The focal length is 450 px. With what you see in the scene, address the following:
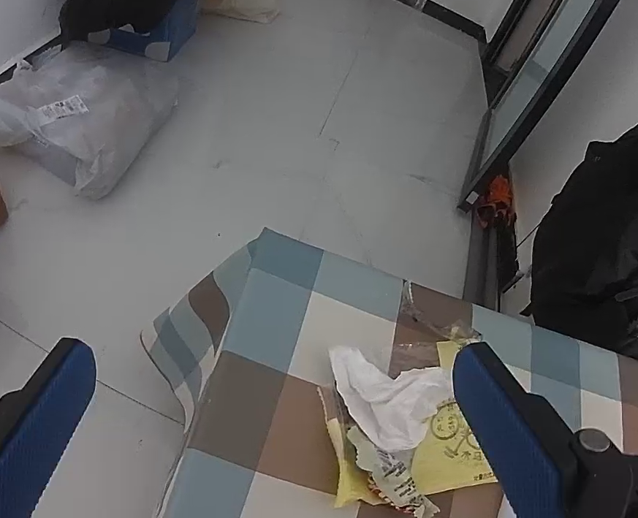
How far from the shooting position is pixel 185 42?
3.838ft

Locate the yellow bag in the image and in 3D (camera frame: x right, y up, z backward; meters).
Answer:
[448, 446], at (0.083, -0.118, -0.258)

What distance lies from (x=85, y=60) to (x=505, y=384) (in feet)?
3.327

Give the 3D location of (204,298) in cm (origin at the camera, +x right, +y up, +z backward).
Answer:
(-10.3, -3.7, -39.9)

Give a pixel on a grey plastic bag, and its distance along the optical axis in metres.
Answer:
(74,114), 0.713 metres

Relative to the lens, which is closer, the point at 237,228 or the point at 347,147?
the point at 237,228

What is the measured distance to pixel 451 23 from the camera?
6.759ft

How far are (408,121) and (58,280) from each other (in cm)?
105.5

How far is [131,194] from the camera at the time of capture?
0.811 meters

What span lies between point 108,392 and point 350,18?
5.395 feet

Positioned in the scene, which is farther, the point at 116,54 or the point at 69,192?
the point at 116,54

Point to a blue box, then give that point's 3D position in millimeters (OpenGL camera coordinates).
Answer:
(172,29), at (-370, 595, -1016)

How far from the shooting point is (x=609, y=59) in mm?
767

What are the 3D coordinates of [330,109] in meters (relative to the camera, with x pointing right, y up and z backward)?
(0.037, 0.408, -1.194)

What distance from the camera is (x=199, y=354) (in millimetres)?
440

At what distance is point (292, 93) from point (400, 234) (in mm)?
507

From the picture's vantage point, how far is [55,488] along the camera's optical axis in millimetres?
493

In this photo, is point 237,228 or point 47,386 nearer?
point 47,386

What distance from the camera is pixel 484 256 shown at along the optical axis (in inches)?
40.08

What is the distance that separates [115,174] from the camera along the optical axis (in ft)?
2.464
